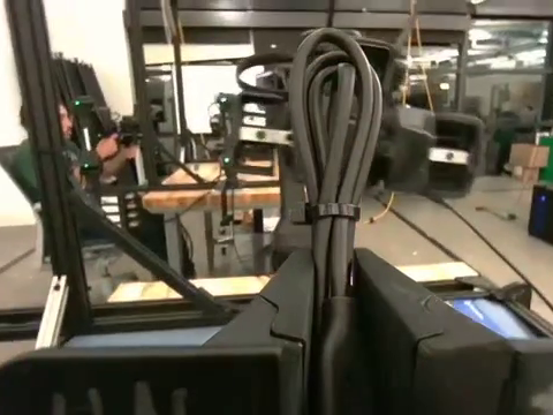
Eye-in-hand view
<question>is the table @ (214, 197) behind the surface at (540, 52) depth-wise
Return JSON.</question>
<answer>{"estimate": false}</answer>
<question>How far is the surface at (194, 334) from me, looking through this camera in centimeters? Return JSON.</question>
<answer>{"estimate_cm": 60}</answer>
<question>Report the point-to-point distance between the surface at (54, 248) and the surface at (196, 17). (in centimeters) Return JSON.</question>
<answer>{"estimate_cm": 414}</answer>
